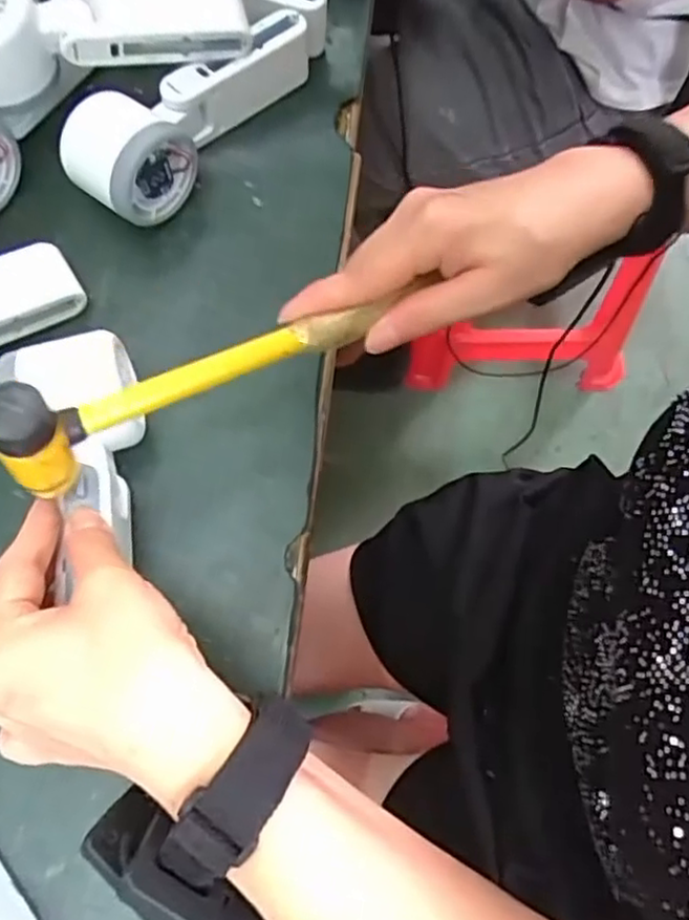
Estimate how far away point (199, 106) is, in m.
0.388
